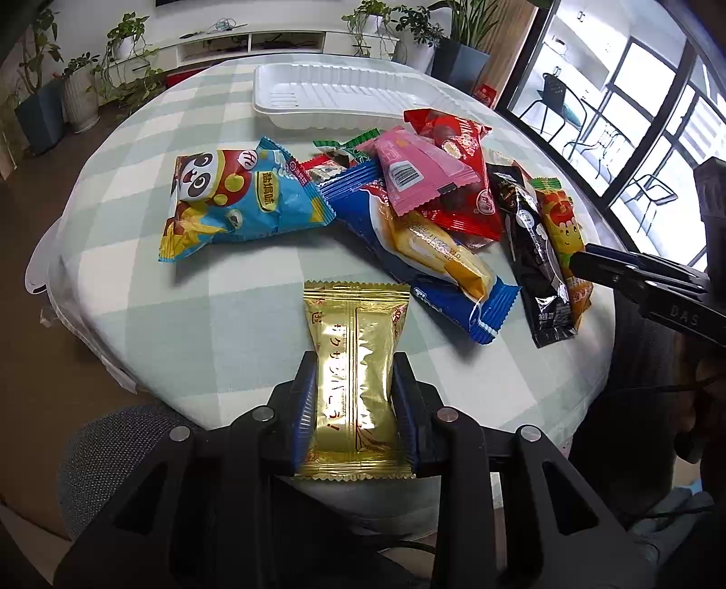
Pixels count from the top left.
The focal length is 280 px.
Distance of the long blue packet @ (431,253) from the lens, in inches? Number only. 6.1
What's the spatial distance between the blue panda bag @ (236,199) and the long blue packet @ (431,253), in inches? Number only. 4.5
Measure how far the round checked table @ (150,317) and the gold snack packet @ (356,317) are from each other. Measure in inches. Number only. 4.7
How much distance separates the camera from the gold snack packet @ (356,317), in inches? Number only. 4.8
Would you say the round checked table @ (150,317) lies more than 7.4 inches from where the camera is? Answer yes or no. no
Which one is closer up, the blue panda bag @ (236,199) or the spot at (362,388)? spot at (362,388)
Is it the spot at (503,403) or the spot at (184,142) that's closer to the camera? spot at (503,403)
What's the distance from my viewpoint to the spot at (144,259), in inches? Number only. 5.9
